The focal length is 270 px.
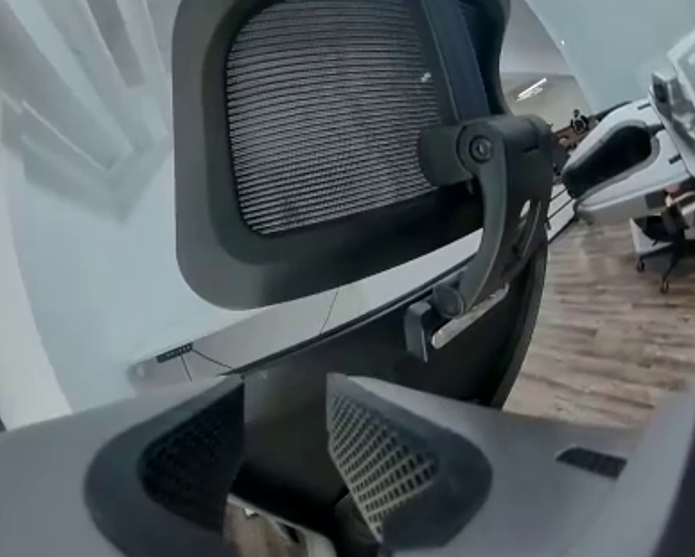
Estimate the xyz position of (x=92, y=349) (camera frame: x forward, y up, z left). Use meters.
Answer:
(0.600, -0.249, 0.763)

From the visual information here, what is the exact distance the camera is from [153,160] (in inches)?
50.05

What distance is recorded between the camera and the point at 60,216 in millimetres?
608

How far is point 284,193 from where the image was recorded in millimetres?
131

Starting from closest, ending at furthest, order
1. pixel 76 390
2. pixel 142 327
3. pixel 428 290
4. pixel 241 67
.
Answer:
pixel 241 67
pixel 428 290
pixel 76 390
pixel 142 327

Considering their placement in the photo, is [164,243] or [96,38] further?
[164,243]

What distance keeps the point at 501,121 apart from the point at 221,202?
146 mm

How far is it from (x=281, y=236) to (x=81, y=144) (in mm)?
1636

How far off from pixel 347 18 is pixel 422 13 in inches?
1.68

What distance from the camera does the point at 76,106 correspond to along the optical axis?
2.178ft

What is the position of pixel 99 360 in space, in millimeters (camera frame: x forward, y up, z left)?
(618, -286, 751)

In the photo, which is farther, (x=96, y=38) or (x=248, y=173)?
(x=96, y=38)

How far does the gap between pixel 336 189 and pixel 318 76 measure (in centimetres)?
6.1

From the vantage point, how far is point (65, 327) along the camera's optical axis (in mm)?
498

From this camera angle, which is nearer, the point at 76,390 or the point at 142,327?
the point at 76,390

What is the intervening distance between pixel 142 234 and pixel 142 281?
276 millimetres

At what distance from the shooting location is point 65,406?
1.272ft

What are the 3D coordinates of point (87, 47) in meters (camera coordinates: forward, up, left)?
(0.465, 0.818, 0.879)

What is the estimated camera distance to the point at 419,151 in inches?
5.65

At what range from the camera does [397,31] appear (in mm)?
115

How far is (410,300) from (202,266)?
0.144 m

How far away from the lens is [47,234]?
1.679 ft

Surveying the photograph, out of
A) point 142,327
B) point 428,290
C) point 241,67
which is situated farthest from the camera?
point 142,327
